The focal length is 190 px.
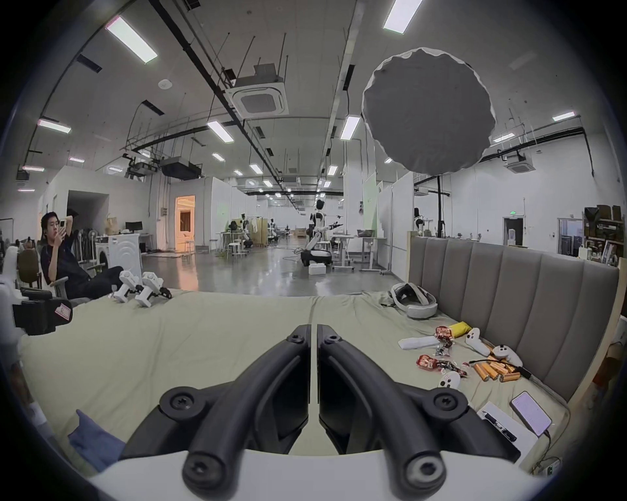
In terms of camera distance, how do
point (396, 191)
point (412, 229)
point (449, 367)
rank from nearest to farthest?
point (449, 367)
point (412, 229)
point (396, 191)

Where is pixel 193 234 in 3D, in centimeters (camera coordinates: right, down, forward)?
(-469.6, -64.2, 631.7)

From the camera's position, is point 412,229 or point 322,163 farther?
point 322,163

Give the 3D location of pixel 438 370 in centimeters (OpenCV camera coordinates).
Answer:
(35.8, 34.4, 38.0)

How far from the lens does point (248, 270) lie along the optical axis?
152.82 inches

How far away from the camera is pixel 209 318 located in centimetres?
69.6

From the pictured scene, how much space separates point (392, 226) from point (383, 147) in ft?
8.406

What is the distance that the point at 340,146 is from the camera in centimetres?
613.1

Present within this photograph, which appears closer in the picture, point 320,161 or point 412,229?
point 412,229

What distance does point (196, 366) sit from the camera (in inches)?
15.70

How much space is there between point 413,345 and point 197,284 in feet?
10.991

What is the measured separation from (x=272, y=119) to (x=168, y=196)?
5076 mm

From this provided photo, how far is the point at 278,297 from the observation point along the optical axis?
1.029m

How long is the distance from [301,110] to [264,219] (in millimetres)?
4130

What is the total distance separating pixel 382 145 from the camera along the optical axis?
1029 millimetres

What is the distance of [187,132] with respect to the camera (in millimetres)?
3675

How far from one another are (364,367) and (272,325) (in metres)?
0.712

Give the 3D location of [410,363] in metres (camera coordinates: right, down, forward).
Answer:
(0.288, 0.336, 0.438)

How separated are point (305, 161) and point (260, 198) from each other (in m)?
2.493

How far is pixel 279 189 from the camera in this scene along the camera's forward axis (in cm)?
741.7

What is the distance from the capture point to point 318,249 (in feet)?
14.367

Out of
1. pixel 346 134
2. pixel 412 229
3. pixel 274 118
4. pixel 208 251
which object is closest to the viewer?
pixel 412 229

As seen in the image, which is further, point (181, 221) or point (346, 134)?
point (181, 221)
